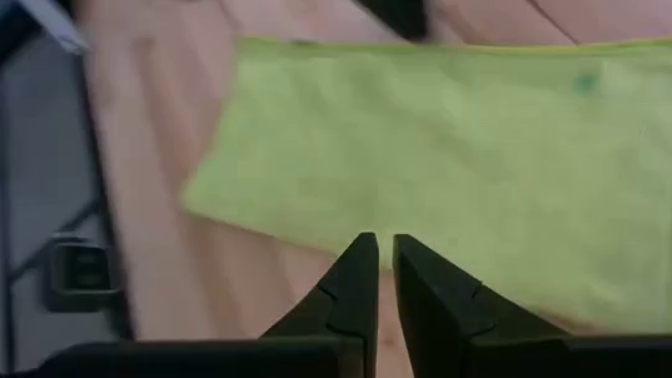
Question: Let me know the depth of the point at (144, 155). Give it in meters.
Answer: Maybe 0.379m.

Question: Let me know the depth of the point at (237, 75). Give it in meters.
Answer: Maybe 0.349m.

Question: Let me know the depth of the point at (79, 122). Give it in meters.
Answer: Maybe 0.453m.

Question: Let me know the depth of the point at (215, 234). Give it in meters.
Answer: Maybe 0.312m.

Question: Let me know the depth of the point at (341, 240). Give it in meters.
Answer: Maybe 0.260m.

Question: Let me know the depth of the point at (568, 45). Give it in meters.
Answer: Maybe 0.223m.

